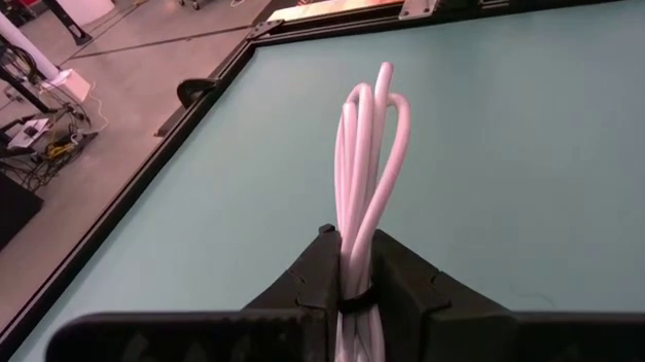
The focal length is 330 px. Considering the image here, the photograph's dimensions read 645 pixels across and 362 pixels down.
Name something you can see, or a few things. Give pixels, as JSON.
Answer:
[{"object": "black tie", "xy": [358, 298]}]

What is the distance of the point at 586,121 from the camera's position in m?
0.290

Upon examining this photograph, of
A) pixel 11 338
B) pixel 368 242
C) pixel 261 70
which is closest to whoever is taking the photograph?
pixel 368 242

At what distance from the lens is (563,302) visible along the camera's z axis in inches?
8.13

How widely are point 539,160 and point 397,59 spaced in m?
0.242

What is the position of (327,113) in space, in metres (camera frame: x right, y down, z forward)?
(0.007, -0.085, 0.421)

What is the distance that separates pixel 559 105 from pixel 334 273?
337 millimetres

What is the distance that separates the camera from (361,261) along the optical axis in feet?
0.280

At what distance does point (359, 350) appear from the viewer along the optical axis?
0.087m

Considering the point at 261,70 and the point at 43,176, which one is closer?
the point at 261,70

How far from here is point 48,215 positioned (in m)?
2.119

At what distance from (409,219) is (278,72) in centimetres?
36.7

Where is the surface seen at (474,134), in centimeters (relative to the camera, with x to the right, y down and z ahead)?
(14.7, -4.5, 31.9)

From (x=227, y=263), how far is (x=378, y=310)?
0.253 meters

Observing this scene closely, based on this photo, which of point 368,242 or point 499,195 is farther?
point 499,195

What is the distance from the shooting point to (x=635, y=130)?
0.889 feet

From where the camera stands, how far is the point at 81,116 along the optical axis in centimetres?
291.0

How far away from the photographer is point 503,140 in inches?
11.96
